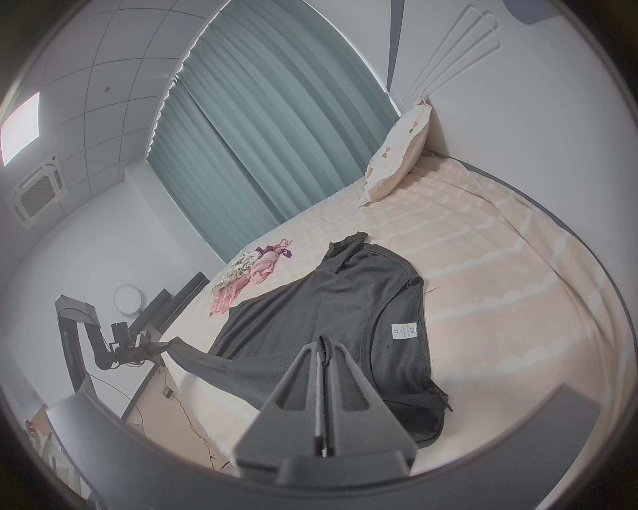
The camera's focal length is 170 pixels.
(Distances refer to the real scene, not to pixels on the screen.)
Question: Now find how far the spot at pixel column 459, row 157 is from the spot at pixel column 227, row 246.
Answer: Best guess: 2.87 m.

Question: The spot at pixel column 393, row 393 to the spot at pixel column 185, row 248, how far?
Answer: That's roughly 3.20 m.

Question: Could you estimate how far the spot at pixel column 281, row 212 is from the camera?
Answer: Roughly 1.94 m from the viewpoint.

